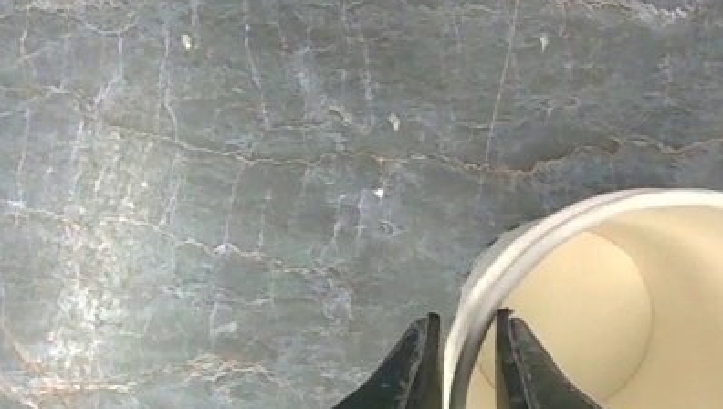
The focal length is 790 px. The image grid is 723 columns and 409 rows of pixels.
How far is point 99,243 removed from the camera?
278 mm

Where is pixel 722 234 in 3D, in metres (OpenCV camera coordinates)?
(0.077, 0.006, 0.160)

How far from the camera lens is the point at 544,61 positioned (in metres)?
0.267

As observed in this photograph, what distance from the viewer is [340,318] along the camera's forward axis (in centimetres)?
27.5

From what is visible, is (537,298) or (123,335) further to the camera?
(123,335)

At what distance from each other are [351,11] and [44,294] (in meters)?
0.140

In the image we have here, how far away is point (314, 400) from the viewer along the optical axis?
276mm

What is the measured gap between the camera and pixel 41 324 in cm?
28.0

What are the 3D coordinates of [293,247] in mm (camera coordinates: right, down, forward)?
(-22, 15, 274)

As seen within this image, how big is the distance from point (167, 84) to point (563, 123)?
0.133 m

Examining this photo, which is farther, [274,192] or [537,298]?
[274,192]

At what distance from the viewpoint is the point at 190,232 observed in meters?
0.276

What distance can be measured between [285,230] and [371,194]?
3.2 cm

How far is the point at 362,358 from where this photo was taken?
0.275m

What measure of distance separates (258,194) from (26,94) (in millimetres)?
81

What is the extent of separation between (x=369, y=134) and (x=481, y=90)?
4.1 cm

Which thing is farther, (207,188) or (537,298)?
(207,188)

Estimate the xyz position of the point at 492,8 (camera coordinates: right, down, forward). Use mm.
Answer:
(45, -66, 267)

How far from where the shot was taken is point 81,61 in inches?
10.86

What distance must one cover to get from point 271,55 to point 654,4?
13.2 cm

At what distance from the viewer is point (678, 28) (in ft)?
0.866
